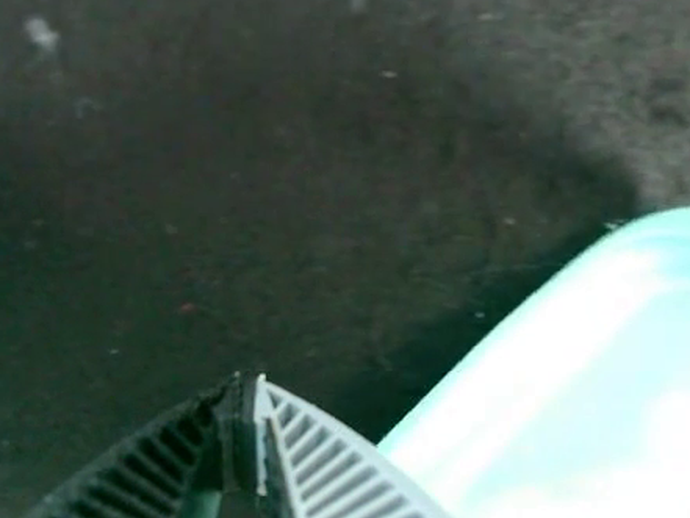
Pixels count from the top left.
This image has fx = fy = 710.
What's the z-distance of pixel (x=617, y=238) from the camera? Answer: Approx. 17.0 centimeters
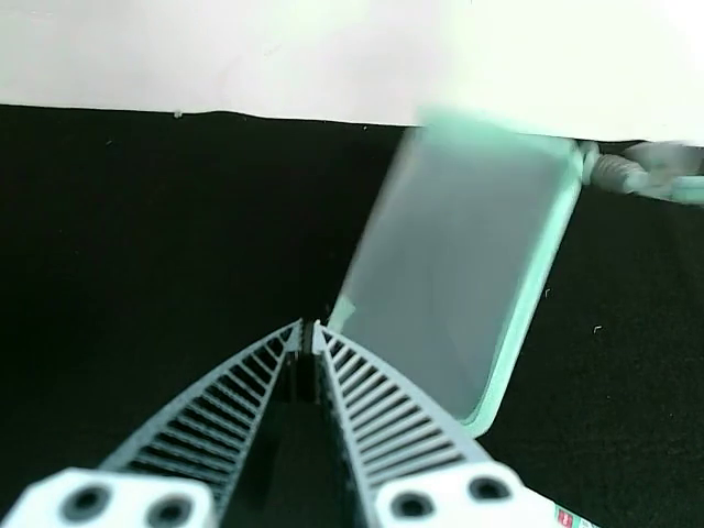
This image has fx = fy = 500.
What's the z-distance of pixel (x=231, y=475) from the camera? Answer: Approx. 8.4 centimeters
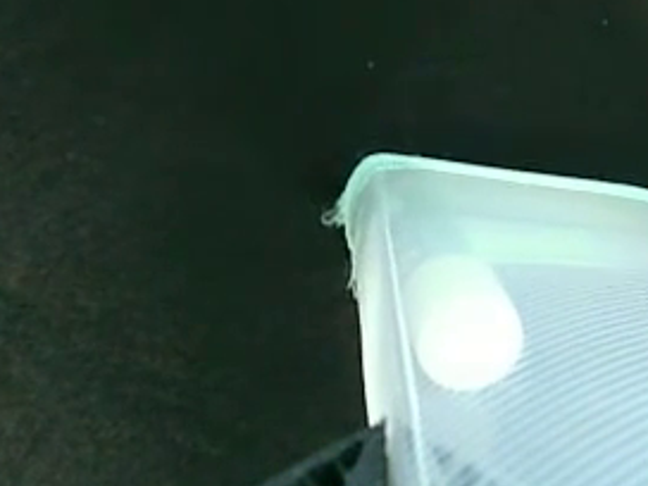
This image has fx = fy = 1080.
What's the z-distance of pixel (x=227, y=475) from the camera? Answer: Approx. 24.0 centimeters
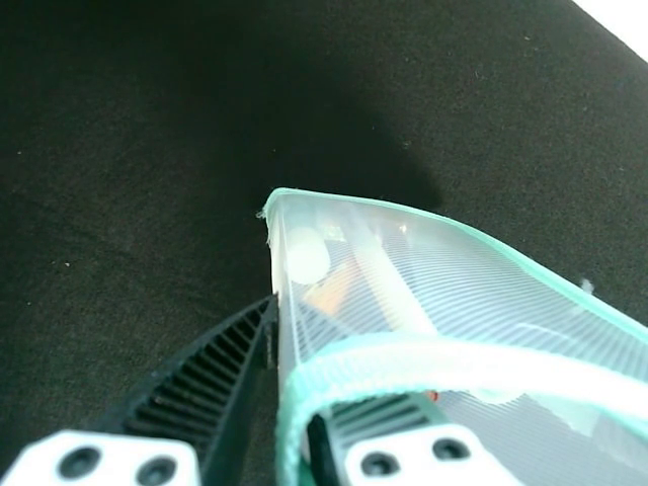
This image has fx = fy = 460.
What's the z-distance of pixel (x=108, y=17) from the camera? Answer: Approx. 20.4 centimeters
